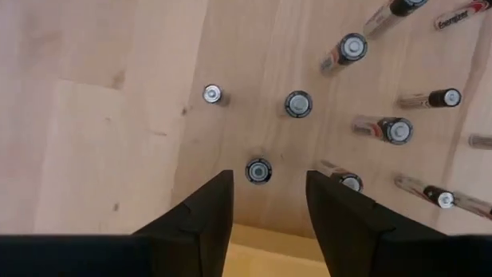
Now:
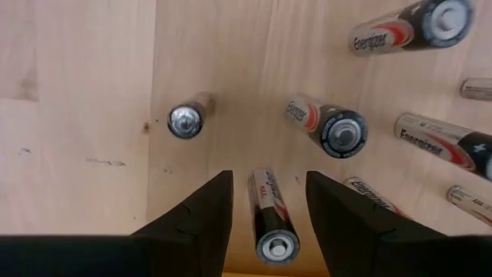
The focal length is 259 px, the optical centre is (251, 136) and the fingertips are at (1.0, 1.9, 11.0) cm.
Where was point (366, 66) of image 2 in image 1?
[331, 84]
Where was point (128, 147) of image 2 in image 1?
[171, 123]
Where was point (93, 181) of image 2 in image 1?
[144, 144]
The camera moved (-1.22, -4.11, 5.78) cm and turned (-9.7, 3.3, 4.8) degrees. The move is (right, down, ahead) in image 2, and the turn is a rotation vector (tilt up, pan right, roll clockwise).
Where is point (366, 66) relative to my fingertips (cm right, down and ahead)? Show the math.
In image 1: (331, 84)
Lens distortion: small
Without the rotation = (331, 84) rotated by (9.7, -3.3, -4.8) degrees = (312, 31)
Parallax in x = 312 − 366 = -54 px
Pixels from centre = 312 − 251 = 61 px
Depth = (focal length × move right − pixels from centre × move ahead) ÷ parallax = (259 × (-1.22) − 61 × 5.78) ÷ (-54) = (-315.98 − 352.58) ÷ (-54) = -668.56 ÷ (-54) = 12.4 cm
Right of the camera = (x − centre x) × depth ÷ focal length = (366 − 251) × 12.4 ÷ 259 = 5.5 cm
Down from the camera = (y − centre y) × depth ÷ focal length = (66 − 136) × 12.4 ÷ 259 = -3.4 cm
From the fingertips = (right, down, depth) − fingertips = (5.5, -3.4, 12.4) − (1.0, 1.9, 11.0) = (4.5, -5.3, 1.4) cm
Between the fingers? no
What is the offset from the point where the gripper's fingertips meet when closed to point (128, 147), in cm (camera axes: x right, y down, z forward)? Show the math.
In image 1: (171, 123)
Lens distortion: small
Without the rotation = (171, 123) rotated by (9.7, -3.3, -4.8) degrees = (150, 85)
Parallax in y = 85 − 147 = -62 px
Pixels from centre = 85 − 136 = -51 px
Depth = (focal length × move down − pixels from centre × move ahead) ÷ parallax = (259 × (-4.11) − (-51) × 5.78) ÷ (-62) = (-1064.49 − (-294.78)) ÷ (-62) = -769.71 ÷ (-62) = 12.4 cm
Right of the camera = (x − centre x) × depth ÷ focal length = (128 − 251) × 12.4 ÷ 259 = -5.9 cm
Down from the camera = (y − centre y) × depth ÷ focal length = (147 − 136) × 12.4 ÷ 259 = 0.5 cm
From the fingertips = (right, down, depth) − fingertips = (-5.9, 0.5, 12.4) − (1.0, 1.9, 11.0) = (-6.9, -1.4, 1.4) cm
Between the fingers? no
